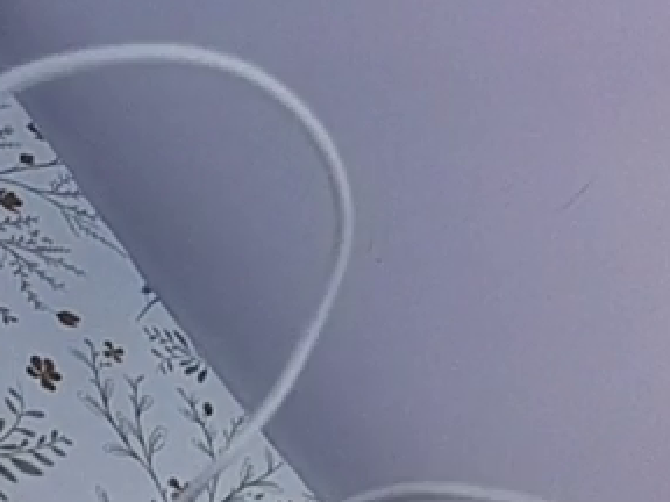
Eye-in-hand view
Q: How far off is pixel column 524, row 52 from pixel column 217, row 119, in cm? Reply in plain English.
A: The direct distance between pixel column 217, row 119 and pixel column 524, row 52 works out to 18.4 cm.
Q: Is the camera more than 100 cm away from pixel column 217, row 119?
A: No.
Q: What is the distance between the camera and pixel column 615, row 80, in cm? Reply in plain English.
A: Pixel column 615, row 80 appears at a camera distance of 36.4 cm.
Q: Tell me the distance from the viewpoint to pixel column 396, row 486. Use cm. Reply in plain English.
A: The camera's distance to pixel column 396, row 486 comes out to 44.7 cm.
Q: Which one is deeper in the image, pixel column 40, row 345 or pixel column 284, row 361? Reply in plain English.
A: Checking pixel column 284, row 361 against pixel column 40, row 345, the farther from the camera turns out to be pixel column 284, row 361.
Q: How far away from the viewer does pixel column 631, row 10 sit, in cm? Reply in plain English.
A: In this image, the depth of pixel column 631, row 10 is roughly 35.5 cm.
